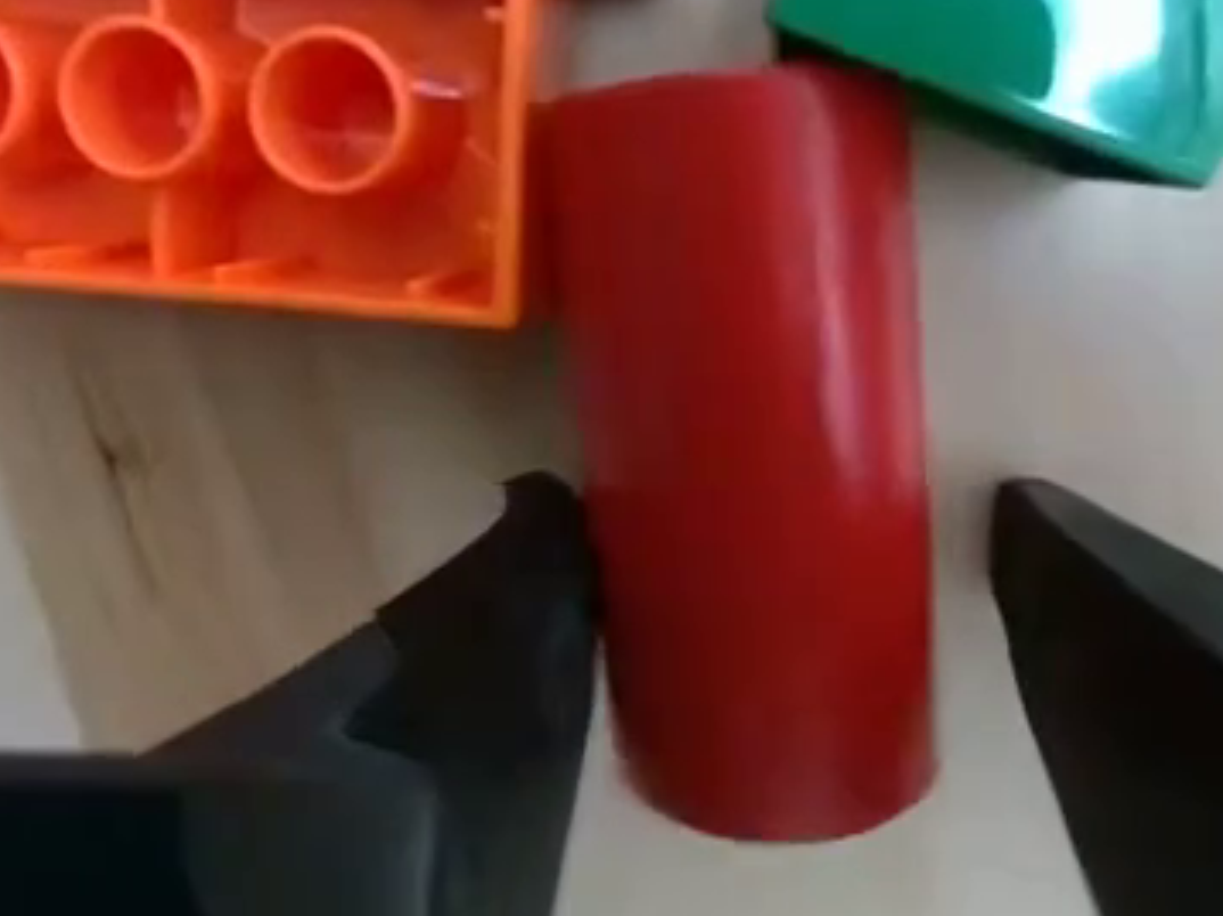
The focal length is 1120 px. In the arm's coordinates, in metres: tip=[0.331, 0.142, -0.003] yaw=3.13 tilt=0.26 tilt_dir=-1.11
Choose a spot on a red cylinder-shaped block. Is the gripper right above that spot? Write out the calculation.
Red cylinder-shaped block: at (743, 446)
Where the gripper would land: (805, 534)
Error right in the picture: about -0.004 m
Error up in the picture: about 0.014 m
Picture right, in the arm's axes = (cos(yaw), sin(yaw)) = (cos(3.13), sin(3.13)) = (-1.000, 0.012)
Picture up, in the arm's axes = (-sin(yaw), cos(yaw)) = (-0.012, -1.000)
Move = error right * picture right + error up * picture up = -0.004 * (-1.000, 0.012) + 0.014 * (-0.012, -1.000) = (0.004, -0.014) m
Goal = tip + move = (0.331, 0.142) + (0.004, -0.014) = (0.335, 0.128) m
Distance to move = sqrt(0.004^2 + (-0.014)^2) = 0.015 m
Lined up (within 0.02 m)? 0.015 < 0.02, so yes
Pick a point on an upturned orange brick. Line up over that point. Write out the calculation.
Upturned orange brick: at (134, 90)
Where the gripper would land: (805, 534)
Error right in the picture: about -0.054 m
Error up in the picture: about 0.040 m
Picture right, in the arm's axes = (cos(yaw), sin(yaw)) = (cos(3.13), sin(3.13)) = (-1.000, 0.012)
Picture up, in the arm's axes = (-sin(yaw), cos(yaw)) = (-0.012, -1.000)
Move = error right * picture right + error up * picture up = -0.054 * (-1.000, 0.012) + 0.040 * (-0.012, -1.000) = (0.054, -0.041) m
Goal = tip + move = (0.331, 0.142) + (0.054, -0.041) = (0.385, 0.101) m
Distance to move = sqrt(0.054^2 + (-0.041)^2) = 0.068 m
Lined up before moving (within 0.02 m)? 0.068 >= 0.02, so no
